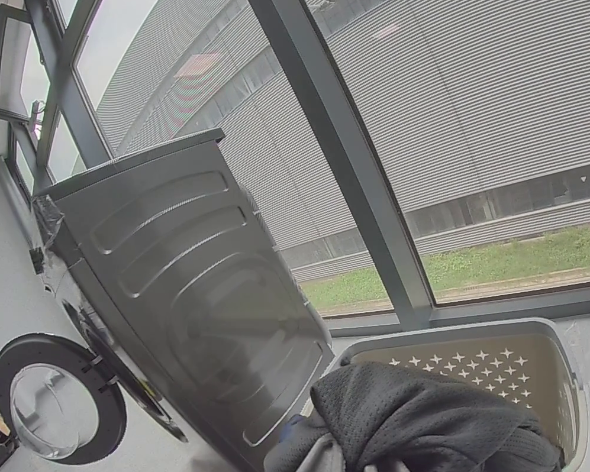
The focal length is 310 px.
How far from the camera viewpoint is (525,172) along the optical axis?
2.193 feet

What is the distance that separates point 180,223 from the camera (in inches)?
22.41

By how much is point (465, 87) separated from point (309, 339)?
0.749 metres

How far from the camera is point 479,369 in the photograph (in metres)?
0.415

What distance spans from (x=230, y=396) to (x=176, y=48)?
1.287 meters

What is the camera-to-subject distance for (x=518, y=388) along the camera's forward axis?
0.385 metres

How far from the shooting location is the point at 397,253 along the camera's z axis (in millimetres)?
871

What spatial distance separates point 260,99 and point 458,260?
85.1 centimetres

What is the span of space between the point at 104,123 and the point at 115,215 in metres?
1.618

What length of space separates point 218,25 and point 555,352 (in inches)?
51.10

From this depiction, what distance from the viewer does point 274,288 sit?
688 mm

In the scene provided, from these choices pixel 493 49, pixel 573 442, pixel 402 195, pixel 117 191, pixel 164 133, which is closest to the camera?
pixel 573 442

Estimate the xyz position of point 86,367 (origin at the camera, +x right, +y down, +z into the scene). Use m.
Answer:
(-0.613, 0.354, 0.759)

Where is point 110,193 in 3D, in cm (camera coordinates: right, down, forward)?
(-30.8, -7.5, 48.7)

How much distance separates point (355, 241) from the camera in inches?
41.66

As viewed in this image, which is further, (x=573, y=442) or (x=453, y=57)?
(x=453, y=57)

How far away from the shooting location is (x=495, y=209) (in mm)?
760

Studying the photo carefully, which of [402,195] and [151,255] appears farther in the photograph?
[402,195]

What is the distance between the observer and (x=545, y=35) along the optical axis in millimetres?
499

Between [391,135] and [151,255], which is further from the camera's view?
[391,135]

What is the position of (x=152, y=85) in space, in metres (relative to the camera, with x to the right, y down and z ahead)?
(-0.664, -0.696, 1.324)

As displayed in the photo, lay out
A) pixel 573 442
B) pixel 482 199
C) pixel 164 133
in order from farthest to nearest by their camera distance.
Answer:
1. pixel 164 133
2. pixel 482 199
3. pixel 573 442

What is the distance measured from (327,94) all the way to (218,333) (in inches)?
25.35
